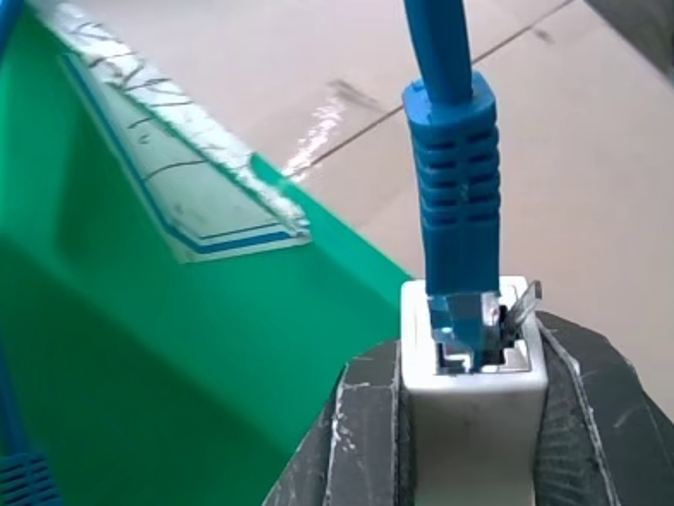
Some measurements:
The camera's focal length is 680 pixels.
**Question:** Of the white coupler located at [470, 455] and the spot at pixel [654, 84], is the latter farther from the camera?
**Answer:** yes

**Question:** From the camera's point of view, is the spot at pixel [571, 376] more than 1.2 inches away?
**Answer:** yes

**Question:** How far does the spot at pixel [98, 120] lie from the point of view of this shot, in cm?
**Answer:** 18.3 centimeters

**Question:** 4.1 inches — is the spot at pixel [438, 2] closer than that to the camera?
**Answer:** yes

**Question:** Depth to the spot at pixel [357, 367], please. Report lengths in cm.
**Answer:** 8.0 centimeters

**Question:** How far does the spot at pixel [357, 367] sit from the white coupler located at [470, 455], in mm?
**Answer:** 20 millimeters

